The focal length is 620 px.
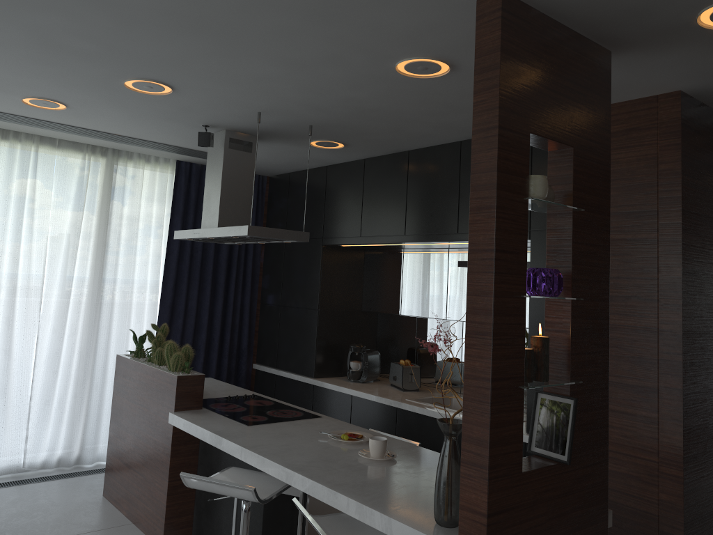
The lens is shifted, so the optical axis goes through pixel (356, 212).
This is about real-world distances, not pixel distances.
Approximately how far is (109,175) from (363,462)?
344 centimetres

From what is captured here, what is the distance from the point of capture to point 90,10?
2.40m

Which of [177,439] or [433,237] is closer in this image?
[177,439]

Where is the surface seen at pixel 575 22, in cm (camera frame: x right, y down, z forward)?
(81, -70, 227)

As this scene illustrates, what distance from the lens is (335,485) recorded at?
7.94 ft

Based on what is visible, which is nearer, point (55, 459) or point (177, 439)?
point (177, 439)

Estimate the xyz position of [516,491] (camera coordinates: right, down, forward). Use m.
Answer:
(0.51, 0.88, 1.95)

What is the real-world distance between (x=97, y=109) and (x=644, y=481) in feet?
12.0

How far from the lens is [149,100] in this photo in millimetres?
3608

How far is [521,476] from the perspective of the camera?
6.48 feet

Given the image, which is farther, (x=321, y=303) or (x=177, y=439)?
(x=321, y=303)

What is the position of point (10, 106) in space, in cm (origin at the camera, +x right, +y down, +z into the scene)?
(-220, -68, 391)

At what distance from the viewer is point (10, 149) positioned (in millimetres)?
4660

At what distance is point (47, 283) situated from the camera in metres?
4.77

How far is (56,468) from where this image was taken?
189 inches

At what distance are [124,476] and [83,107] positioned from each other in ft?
7.85

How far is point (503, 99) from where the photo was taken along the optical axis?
2.02 meters

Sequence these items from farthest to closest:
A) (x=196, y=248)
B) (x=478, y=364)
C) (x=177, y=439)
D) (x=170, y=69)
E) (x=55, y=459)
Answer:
(x=196, y=248), (x=55, y=459), (x=177, y=439), (x=170, y=69), (x=478, y=364)

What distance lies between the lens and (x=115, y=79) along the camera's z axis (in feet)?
10.7

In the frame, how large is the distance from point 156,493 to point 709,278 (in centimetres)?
325

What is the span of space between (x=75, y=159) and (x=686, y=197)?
4.37m

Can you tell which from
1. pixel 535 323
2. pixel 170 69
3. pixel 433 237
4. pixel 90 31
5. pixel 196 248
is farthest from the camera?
pixel 196 248

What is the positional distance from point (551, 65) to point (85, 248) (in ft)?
13.4
